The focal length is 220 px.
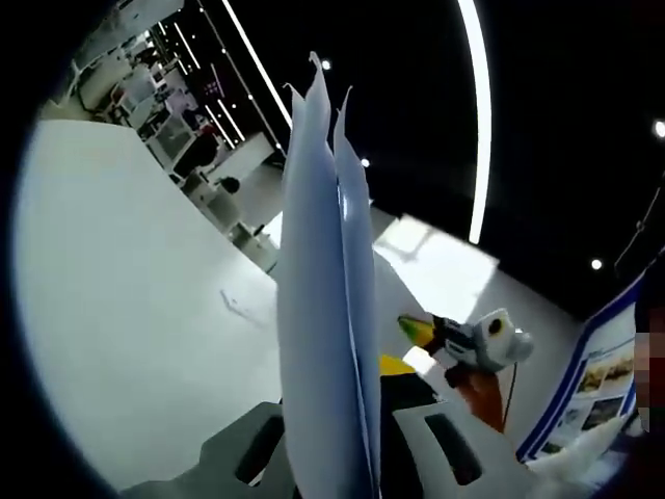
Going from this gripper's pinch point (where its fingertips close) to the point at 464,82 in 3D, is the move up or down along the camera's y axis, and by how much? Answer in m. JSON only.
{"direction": "up", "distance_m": 1.658}

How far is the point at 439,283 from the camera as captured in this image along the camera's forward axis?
105.78 inches

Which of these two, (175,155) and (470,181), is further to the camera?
(470,181)

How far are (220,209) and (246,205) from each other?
3.795 m

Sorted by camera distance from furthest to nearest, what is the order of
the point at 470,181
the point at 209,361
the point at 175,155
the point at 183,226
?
1. the point at 470,181
2. the point at 175,155
3. the point at 183,226
4. the point at 209,361

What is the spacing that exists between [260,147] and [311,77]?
9.680ft

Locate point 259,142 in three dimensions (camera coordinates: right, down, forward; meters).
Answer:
(-2.446, -2.802, 4.870)

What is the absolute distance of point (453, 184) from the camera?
2.602 m

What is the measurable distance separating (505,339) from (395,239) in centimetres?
314.6

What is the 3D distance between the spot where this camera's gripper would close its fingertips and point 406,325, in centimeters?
16.2

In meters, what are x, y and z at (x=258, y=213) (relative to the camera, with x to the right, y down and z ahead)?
(-2.337, -0.903, 5.020)

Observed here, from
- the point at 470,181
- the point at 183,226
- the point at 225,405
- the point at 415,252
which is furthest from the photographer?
the point at 415,252

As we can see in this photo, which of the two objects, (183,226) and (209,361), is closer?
(209,361)

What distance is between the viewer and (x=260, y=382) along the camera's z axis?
0.697ft

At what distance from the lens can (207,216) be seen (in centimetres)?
204.3

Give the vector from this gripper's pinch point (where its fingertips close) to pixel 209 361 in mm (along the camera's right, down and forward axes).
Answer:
(-141, 61, 39)

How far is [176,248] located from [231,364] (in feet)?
0.762

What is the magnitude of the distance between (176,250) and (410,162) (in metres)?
3.088

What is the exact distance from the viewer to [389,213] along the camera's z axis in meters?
3.678

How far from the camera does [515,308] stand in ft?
6.892

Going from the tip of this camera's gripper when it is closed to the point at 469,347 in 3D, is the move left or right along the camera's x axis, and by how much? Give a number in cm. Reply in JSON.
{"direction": "right", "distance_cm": 17.1}

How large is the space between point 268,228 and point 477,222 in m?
4.009

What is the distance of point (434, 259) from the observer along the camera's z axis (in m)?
2.910

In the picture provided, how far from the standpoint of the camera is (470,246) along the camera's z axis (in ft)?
9.297

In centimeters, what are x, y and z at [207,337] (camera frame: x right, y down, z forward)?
(-16.7, 10.0, 19.7)

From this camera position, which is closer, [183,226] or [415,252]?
[183,226]

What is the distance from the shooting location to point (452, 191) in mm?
2697
